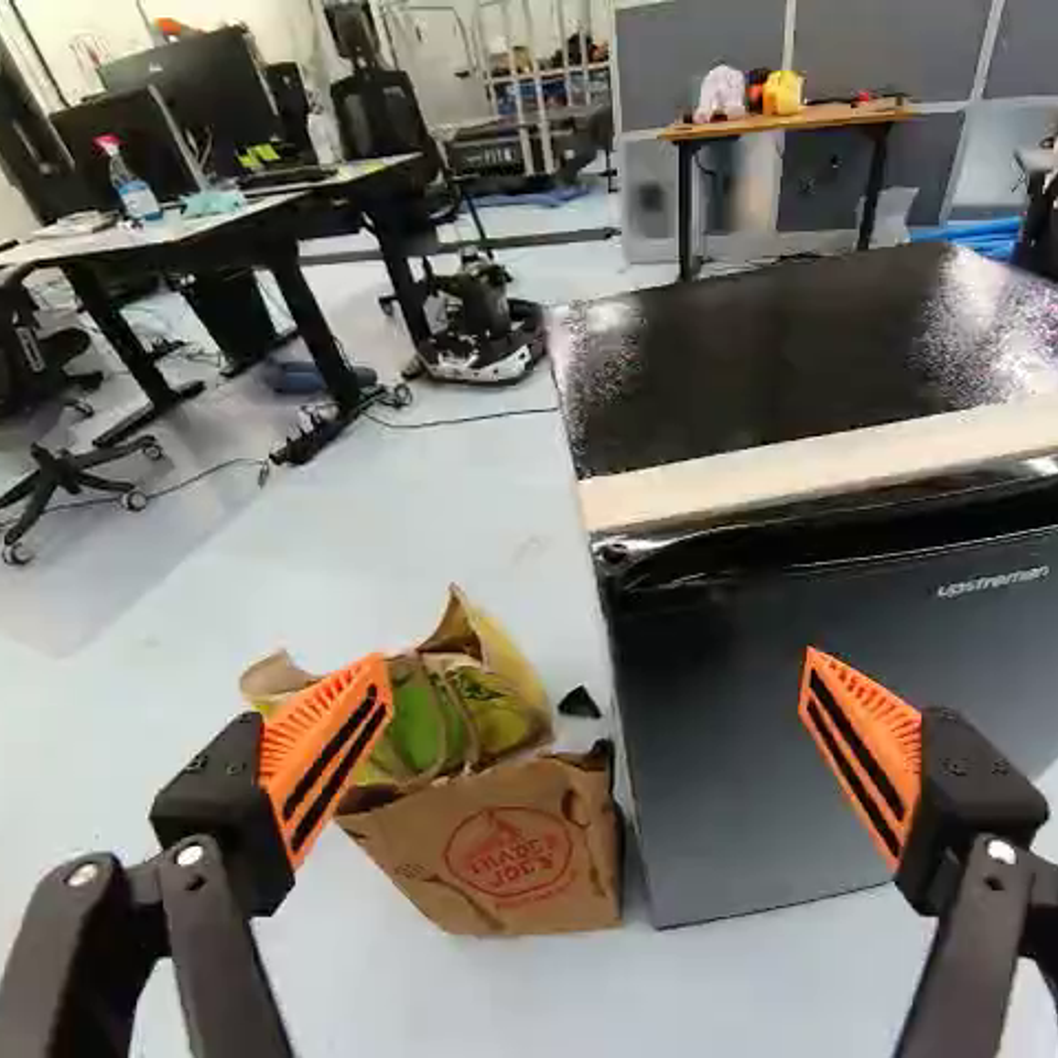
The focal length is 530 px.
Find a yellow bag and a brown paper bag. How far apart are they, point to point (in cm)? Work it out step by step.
Yellow bag: at (490, 695), depth ~ 92.9 cm
Brown paper bag: at (514, 849), depth ~ 72.3 cm
Offset across the image ~ 17.3 cm
Depth offset = 92.9 - 72.3 = 20.6 cm
Straight-line distance = sqrt(offset across the image**2 + depth offset**2) = sqrt(17.3**2 + 20.6**2) = 26.9 cm
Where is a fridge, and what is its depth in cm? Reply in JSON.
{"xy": [746, 750], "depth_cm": 41.2}
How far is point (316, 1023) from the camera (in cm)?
75.1
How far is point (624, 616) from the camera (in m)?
0.289
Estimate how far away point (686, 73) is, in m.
2.367
